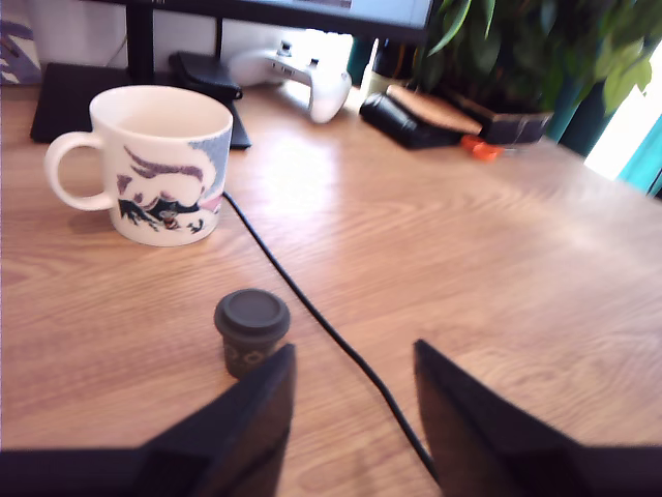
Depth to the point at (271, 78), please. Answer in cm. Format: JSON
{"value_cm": 59.5}

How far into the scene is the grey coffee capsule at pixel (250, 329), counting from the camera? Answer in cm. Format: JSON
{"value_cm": 20.7}

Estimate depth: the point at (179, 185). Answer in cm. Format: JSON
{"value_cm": 27.5}

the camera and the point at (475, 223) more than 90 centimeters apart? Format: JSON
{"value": false}

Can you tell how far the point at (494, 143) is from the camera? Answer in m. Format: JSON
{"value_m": 0.590}

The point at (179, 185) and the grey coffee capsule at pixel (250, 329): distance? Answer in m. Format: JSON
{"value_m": 0.112}

